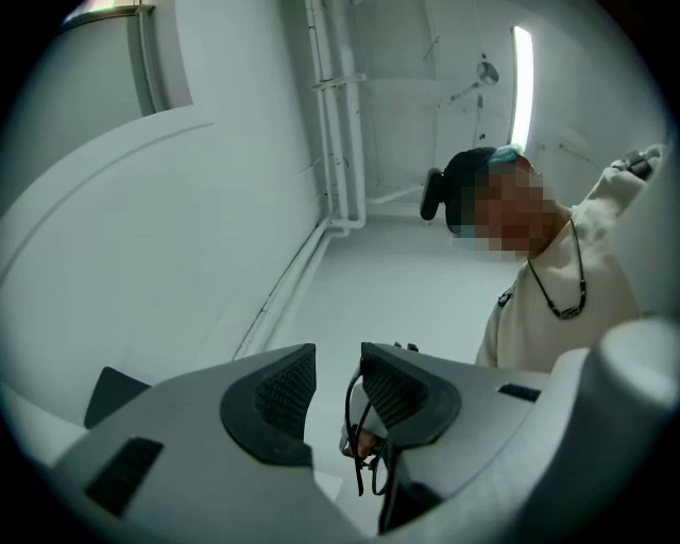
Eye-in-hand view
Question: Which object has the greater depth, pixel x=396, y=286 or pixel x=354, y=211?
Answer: Pixel x=354, y=211.

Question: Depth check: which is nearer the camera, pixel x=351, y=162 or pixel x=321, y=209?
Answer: Pixel x=351, y=162.

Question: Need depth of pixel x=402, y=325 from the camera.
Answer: 1.19 metres.

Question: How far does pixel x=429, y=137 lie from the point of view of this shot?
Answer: 1.48 metres.

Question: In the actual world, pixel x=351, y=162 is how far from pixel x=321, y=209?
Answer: 0.61 metres.

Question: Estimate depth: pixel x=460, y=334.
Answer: 1.09 metres.

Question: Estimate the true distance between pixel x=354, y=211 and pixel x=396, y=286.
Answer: 0.96 metres.

